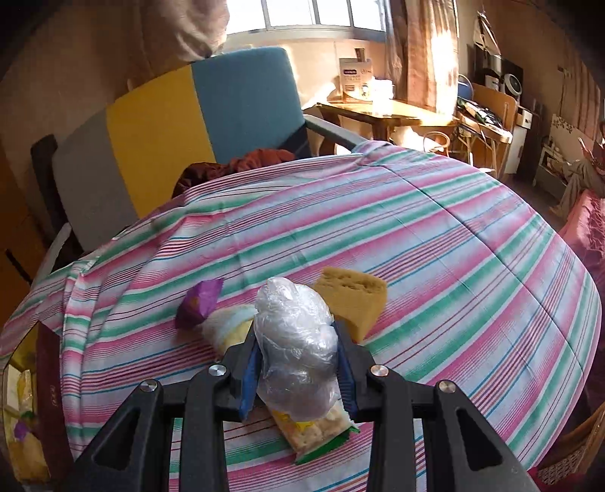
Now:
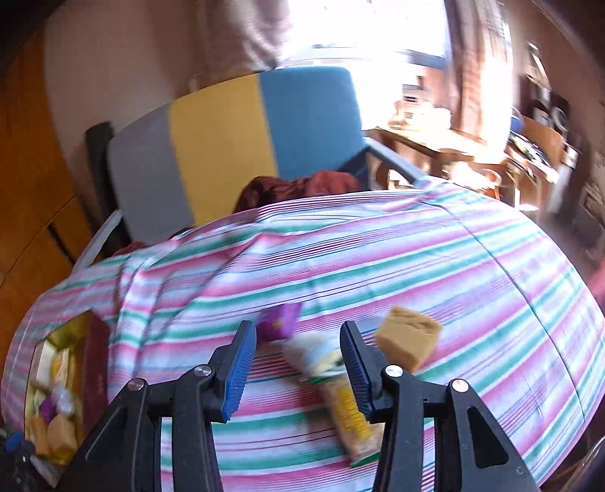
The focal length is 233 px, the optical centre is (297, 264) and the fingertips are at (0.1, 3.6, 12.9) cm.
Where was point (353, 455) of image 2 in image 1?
[296, 449]
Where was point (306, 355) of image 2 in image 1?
[217, 332]
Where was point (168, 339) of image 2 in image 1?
[104, 339]
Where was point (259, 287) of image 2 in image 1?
[184, 270]
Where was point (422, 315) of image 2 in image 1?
[360, 274]
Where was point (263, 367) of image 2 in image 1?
[190, 354]
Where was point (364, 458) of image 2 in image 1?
[310, 451]
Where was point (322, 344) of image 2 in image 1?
[231, 316]
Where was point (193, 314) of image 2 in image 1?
[126, 309]
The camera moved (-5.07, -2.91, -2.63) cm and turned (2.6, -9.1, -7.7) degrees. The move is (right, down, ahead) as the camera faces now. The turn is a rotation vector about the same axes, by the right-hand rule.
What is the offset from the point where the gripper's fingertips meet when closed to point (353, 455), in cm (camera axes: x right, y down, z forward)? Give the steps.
In image 1: (296, 449)
Lens distortion: too large to triangulate
Estimated depth ≈ 15.5 cm
Right of the camera ≈ 5.1 cm
Down from the camera ≈ 17.5 cm
Offset = (right, down, depth) - fingertips = (5.1, 17.5, 15.5) - (0.1, 3.6, 12.9) = (5.0, 13.9, 2.6) cm
Between the fingers? no
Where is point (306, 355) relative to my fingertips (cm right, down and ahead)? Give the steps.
In image 1: (217, 332)
Lens distortion: too large to triangulate
Estimated depth ≈ 19.8 cm
Right of the camera ≈ 0.9 cm
Down from the camera ≈ 8.2 cm
Offset = (right, down, depth) - fingertips = (0.9, 8.2, 19.8) - (0.1, 3.6, 12.9) = (0.8, 4.6, 6.9) cm
Between the fingers? no
